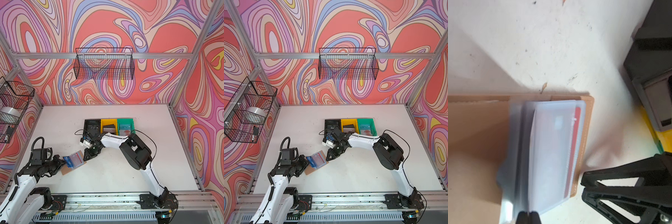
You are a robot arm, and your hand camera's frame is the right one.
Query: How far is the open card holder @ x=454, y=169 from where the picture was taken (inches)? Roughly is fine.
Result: 4 inches
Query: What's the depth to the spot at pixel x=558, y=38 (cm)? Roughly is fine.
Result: 14 centimetres
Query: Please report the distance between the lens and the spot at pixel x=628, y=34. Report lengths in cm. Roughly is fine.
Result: 22 centimetres
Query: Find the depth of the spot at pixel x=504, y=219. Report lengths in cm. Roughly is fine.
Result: 14 centimetres
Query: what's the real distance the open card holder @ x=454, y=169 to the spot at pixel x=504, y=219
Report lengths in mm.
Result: 66 millimetres
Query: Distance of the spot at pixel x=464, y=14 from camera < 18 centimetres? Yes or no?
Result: Yes
